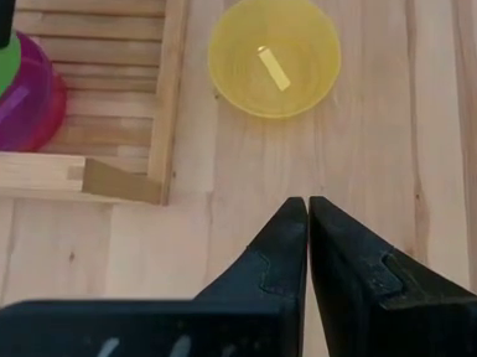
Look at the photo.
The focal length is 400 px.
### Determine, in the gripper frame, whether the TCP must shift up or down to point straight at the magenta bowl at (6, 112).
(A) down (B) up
A

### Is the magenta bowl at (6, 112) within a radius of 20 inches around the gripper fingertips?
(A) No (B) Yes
B

